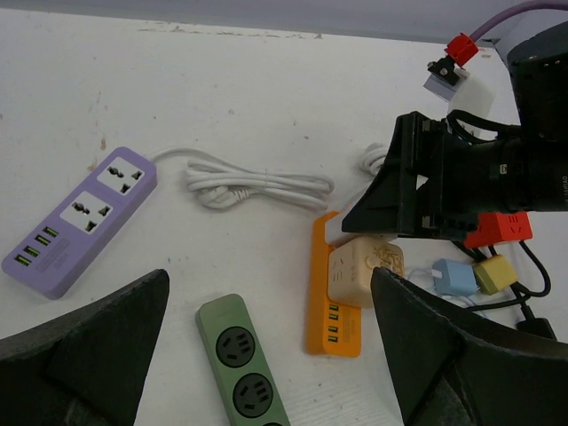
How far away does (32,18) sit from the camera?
0.424m

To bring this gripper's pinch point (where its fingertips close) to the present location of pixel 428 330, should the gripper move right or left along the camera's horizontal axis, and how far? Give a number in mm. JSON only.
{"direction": "right", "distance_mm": 45}

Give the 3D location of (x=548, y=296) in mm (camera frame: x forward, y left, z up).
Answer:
(511, -386, -121)

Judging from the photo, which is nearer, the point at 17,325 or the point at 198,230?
the point at 17,325

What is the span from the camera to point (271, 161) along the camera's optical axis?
452mm

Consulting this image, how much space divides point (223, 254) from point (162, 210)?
0.082 m

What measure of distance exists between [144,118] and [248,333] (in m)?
0.282

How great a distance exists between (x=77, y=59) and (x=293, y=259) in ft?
1.180

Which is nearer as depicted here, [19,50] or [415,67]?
[19,50]

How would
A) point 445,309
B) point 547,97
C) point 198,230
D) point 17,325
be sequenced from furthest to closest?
point 198,230, point 17,325, point 547,97, point 445,309

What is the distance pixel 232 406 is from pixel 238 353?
0.043 metres

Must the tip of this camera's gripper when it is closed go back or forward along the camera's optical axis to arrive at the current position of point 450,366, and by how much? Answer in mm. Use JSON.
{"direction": "back", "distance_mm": 68}

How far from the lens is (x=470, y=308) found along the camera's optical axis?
448mm

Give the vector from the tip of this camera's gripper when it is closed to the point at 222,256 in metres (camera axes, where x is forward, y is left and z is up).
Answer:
(0.233, 0.066, -0.020)

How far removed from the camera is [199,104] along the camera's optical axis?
17.77 inches

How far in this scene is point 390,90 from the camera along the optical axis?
58.4 centimetres

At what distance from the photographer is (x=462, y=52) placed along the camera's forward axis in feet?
0.947

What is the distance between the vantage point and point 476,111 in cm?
30.5

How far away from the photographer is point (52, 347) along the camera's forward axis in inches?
2.87

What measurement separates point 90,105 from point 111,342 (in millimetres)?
393

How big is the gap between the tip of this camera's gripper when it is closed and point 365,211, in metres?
0.199

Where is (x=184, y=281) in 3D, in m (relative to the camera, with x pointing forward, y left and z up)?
(0.358, 0.109, -0.068)

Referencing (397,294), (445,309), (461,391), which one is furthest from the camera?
(397,294)

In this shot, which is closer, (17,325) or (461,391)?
(461,391)

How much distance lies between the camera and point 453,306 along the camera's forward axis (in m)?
0.098

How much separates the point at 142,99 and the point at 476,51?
36.7 centimetres

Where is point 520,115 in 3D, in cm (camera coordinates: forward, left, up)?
(22.4, -15.1, 6.5)
